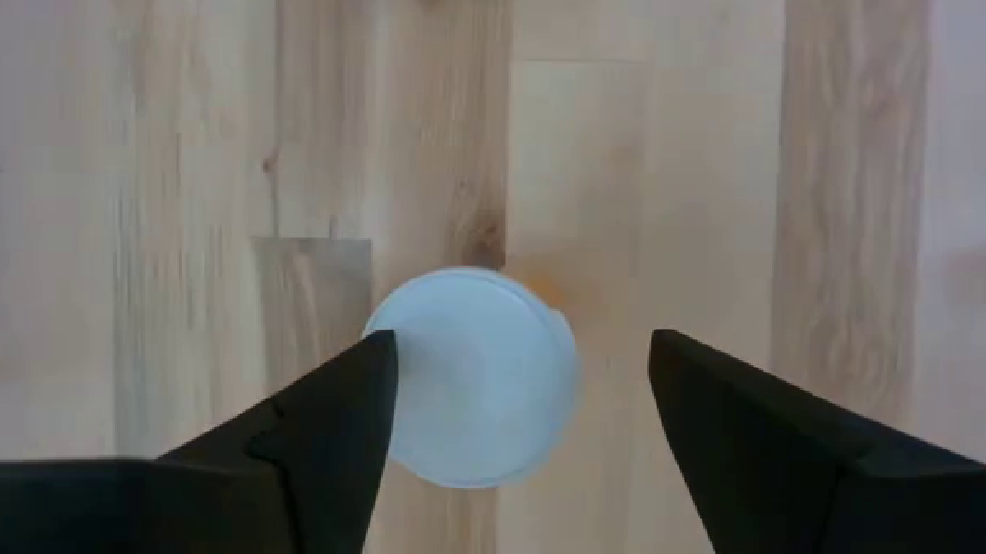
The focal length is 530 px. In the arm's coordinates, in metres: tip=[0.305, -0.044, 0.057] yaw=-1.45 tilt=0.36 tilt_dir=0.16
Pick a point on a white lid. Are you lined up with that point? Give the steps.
White lid: at (487, 346)
Going straight down, the gripper lands at: (524, 356)
Offset right in the picture: about -0.008 m
Offset up in the picture: about 0.002 m
Picture right, in the arm's axes = (cos(yaw), sin(yaw)) = (cos(-1.45), sin(-1.45)) = (0.121, -0.993)
Picture up, in the arm's axes = (-sin(yaw), cos(yaw)) = (0.993, 0.121)
Move = offset right * picture right + offset up * picture up = -0.008 * (0.121, -0.993) + 0.002 * (0.993, 0.121) = (0.001, 0.008) m
New position = tip + move = (0.305, -0.044) + (0.001, 0.008) = (0.306, -0.036) m
Distance to move = sqrt(0.001^2 + 0.008^2) = 0.008 m
Lined up (within 0.02 m)? 0.008 < 0.02, so yes
